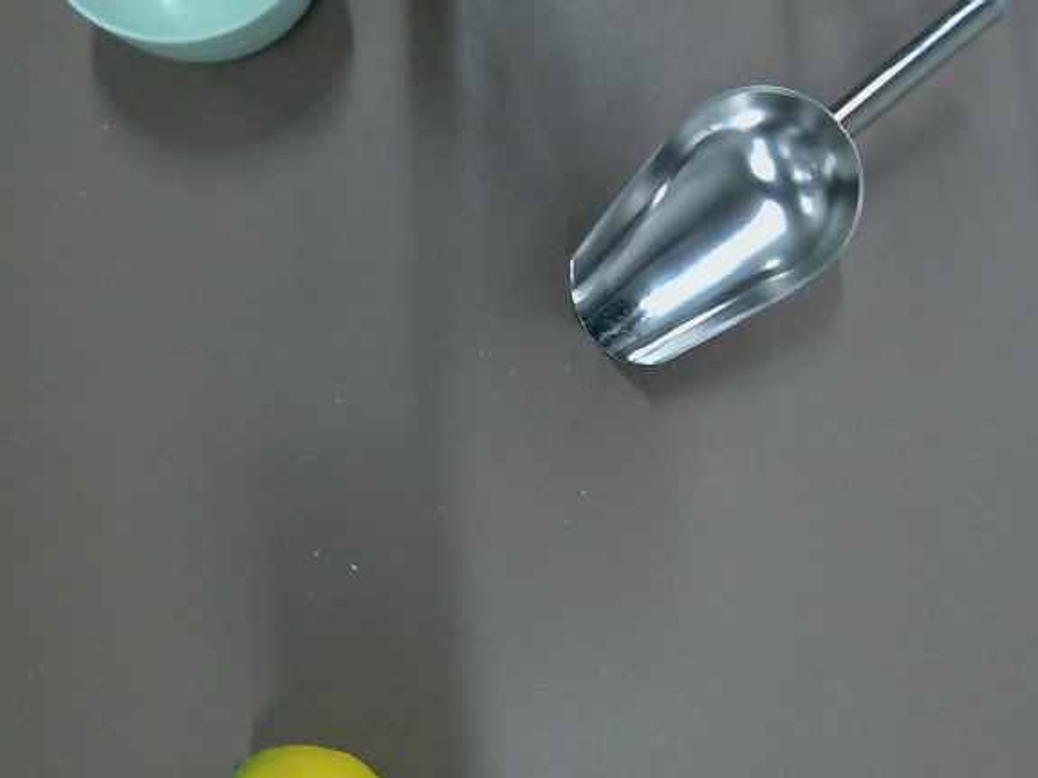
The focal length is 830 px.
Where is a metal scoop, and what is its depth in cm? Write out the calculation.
Pixel: (744, 206)
Endpoints: (716, 95), (856, 221)
Apparent size = √((856 - 716)² + (221 - 95)²) = 188 px
Actual size ≈ 8.8 cm
Depth = focal length × actual size / apparent size = 830 × 8.8 / 188 = 38.9 cm
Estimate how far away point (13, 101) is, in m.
0.427
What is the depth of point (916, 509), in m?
0.407
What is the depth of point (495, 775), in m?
0.396
